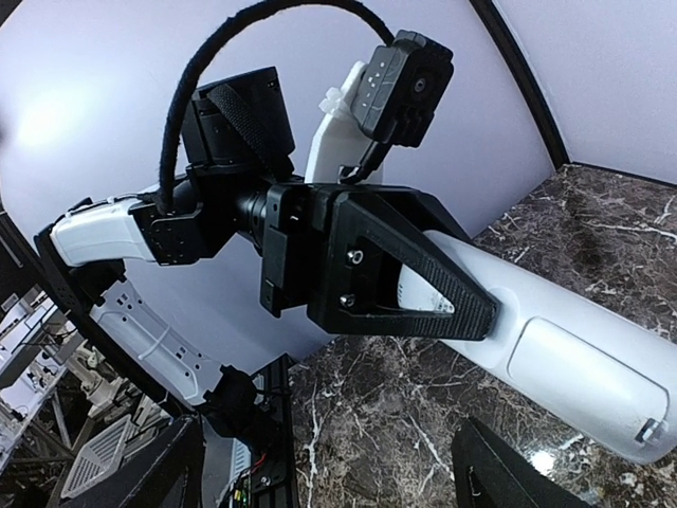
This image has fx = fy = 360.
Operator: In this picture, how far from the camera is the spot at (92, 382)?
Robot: Around 42.0in.
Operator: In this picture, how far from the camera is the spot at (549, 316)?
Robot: Around 4.3in.
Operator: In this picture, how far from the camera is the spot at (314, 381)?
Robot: Around 23.5in.
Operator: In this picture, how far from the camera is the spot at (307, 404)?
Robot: Around 21.9in.
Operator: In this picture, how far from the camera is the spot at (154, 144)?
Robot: Around 22.1in.
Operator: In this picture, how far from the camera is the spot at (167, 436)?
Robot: Around 3.0in.
